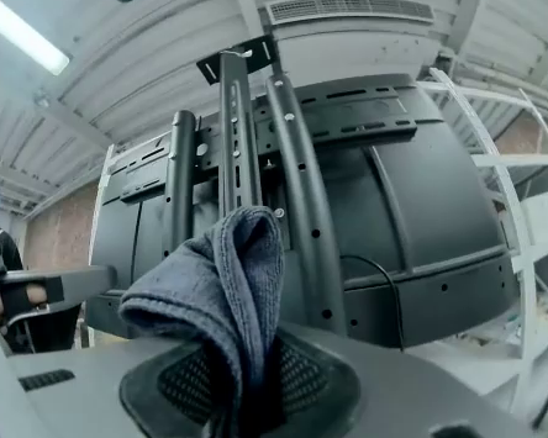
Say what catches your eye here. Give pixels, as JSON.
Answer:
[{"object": "air vent", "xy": [352, 10]}]

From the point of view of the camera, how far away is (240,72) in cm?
41.2

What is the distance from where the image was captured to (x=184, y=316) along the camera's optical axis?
0.227ft

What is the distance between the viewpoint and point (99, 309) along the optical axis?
1.141ft

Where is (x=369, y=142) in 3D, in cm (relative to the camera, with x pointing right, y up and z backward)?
(16.9, 13.3, -30.8)

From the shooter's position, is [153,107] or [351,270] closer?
[351,270]

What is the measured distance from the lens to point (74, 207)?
1.895 meters

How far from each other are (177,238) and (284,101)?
0.932ft

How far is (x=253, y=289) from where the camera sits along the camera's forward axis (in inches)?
3.23

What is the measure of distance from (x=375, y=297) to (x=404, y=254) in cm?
9.4

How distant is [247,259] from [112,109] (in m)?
2.511

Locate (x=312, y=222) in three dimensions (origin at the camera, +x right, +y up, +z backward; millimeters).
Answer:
(47, -4, -225)

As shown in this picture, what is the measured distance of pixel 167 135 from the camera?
0.598 m

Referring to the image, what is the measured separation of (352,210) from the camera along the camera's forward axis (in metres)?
0.345

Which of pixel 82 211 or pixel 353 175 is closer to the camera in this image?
pixel 353 175

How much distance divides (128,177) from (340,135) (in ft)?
1.646

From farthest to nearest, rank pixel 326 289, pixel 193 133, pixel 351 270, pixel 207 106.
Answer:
pixel 207 106 → pixel 193 133 → pixel 351 270 → pixel 326 289

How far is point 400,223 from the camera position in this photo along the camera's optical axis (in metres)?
0.321
